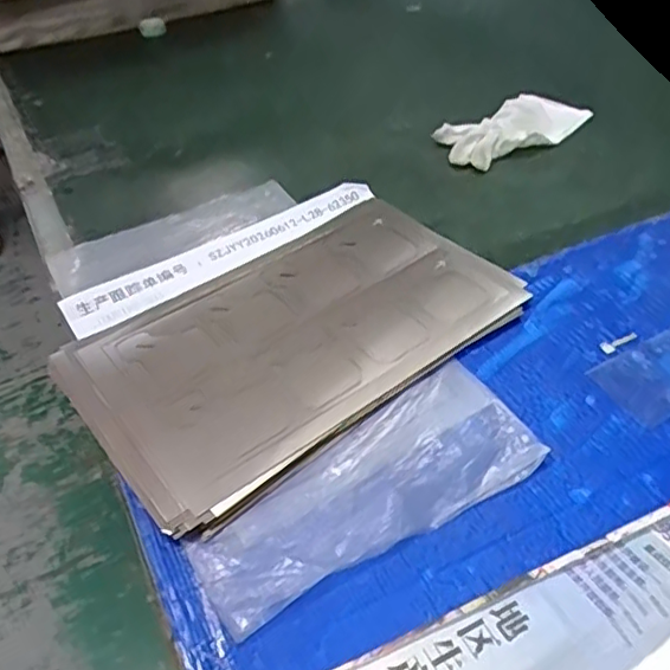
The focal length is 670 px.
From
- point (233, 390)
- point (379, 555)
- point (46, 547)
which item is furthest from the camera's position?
point (46, 547)

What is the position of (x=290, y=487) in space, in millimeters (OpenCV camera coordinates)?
(-27, 91, 402)

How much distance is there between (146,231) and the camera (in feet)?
1.915

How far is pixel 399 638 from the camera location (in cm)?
34.2

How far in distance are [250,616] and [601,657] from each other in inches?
6.91

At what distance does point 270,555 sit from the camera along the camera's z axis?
37.2 centimetres

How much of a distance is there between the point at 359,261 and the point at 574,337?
17.6cm

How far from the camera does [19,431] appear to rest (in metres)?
1.463

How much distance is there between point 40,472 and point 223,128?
955mm

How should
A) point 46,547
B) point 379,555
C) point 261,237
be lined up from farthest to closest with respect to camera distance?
point 46,547 → point 261,237 → point 379,555

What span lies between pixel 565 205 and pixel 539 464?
0.300m

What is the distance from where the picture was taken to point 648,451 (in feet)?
1.387

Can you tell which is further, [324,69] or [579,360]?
[324,69]

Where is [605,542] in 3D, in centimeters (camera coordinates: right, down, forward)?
(15.1, 11.6, 37.5)

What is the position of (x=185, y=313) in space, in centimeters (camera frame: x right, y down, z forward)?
(-11.2, -1.6, 50.5)

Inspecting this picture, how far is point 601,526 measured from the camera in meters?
0.389

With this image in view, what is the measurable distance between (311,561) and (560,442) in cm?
17.7

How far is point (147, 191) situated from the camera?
2.193 feet

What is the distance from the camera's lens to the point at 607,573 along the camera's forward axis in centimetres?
36.0

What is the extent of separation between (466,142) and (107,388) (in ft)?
1.406

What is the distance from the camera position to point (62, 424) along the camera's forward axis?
57.52 inches

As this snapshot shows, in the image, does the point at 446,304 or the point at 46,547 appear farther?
the point at 46,547
